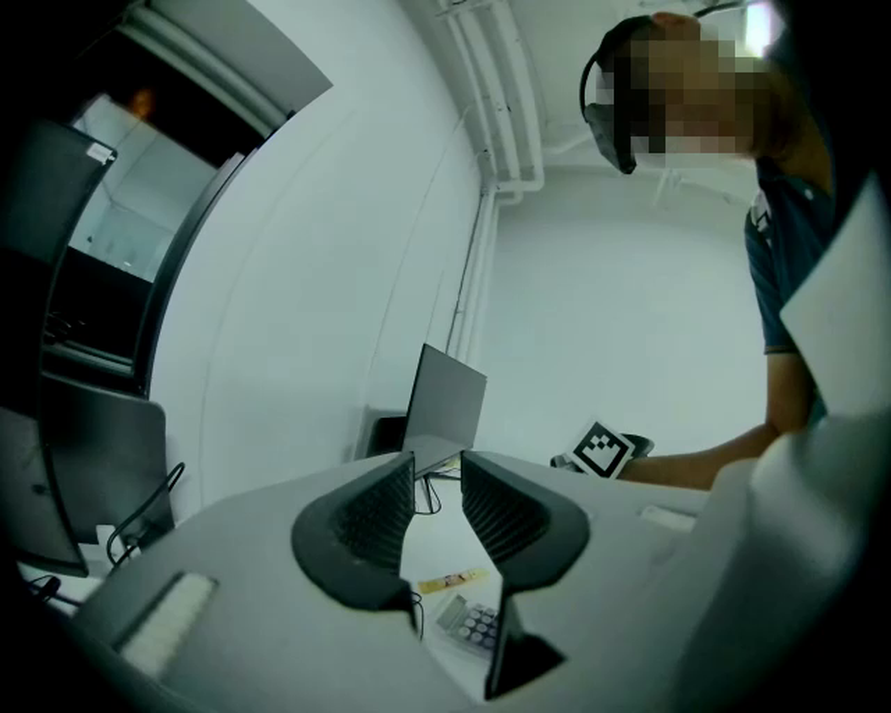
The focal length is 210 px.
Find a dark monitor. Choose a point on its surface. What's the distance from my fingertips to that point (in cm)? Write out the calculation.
Where the fingertips would meet: pixel (458, 450), depth ≈ 11.0 cm
Dark monitor: pixel (447, 394), depth ≈ 65.8 cm
Ahead = object depth - fingertip depth = 65.8 - 11.0 = 54.8 cm
Right of the fingertips ≈ 0.4 cm
Down from the fingertips ≈ 7.7 cm
Distance = sqrt(ahead^2 + right^2 + down^2) = sqrt(54.8^2 + 0.4^2 + 7.7^2) = 55.3 cm
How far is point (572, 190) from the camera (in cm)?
151.3
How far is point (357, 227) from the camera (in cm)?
51.8
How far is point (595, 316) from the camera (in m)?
1.244
